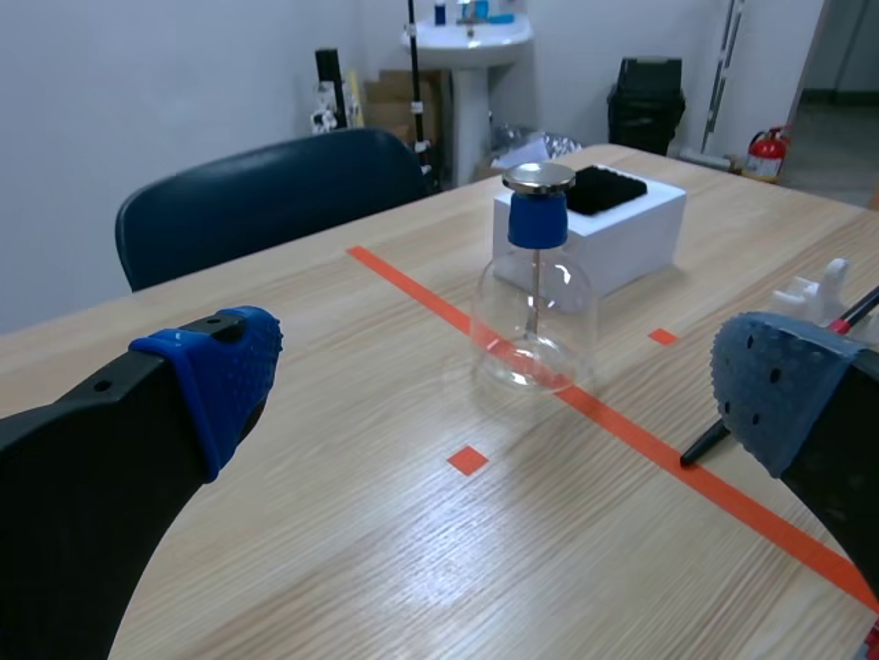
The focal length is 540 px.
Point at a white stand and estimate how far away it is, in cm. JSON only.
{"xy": [471, 81], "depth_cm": 240.4}
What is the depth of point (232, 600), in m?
0.277
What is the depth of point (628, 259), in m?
0.509
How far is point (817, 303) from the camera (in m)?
0.448
